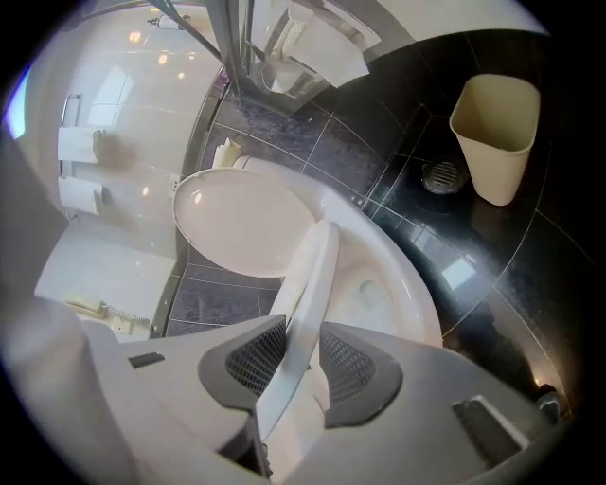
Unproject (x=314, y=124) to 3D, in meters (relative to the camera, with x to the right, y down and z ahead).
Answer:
(0.044, -0.497, 0.474)

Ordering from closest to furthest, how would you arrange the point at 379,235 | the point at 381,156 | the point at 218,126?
the point at 379,235
the point at 218,126
the point at 381,156

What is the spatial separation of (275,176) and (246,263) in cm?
30.8

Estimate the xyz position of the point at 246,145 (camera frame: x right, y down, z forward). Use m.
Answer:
(-0.218, -0.389, 0.457)

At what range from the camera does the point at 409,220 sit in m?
0.542

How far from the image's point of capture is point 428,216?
0.469 m

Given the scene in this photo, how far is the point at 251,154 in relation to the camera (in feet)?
1.591

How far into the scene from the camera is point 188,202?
0.356 metres

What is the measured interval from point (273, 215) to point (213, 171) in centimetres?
20.4

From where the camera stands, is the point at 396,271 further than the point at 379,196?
No

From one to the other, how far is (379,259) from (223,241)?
448 mm

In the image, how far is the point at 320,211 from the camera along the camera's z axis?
0.436 meters

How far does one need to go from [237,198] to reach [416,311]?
0.472m

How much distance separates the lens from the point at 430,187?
466mm

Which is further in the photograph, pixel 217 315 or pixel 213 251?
pixel 217 315

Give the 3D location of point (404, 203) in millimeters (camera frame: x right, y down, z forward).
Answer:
(468, -205, 569)

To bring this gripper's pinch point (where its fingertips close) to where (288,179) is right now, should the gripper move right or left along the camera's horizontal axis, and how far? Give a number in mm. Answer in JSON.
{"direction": "left", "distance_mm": 40}

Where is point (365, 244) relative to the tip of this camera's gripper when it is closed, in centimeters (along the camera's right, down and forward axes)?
(13.1, -5.8, 17.0)

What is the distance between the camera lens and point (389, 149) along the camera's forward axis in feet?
2.005

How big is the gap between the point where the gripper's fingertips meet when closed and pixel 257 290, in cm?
74.9

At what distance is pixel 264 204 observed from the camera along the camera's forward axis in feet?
1.266

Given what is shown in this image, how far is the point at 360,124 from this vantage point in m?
0.507

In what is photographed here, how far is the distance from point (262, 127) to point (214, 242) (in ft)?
1.508

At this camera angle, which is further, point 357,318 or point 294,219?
point 357,318

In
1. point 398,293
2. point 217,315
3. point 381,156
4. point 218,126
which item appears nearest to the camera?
point 398,293

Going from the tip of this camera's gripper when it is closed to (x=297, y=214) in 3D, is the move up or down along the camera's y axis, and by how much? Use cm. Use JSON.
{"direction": "up", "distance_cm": 14.8}

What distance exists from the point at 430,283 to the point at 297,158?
2.385ft
